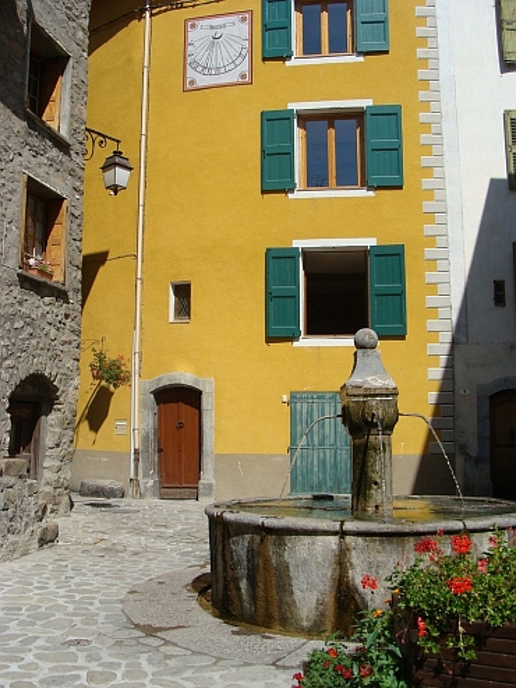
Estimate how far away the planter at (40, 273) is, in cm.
988.3
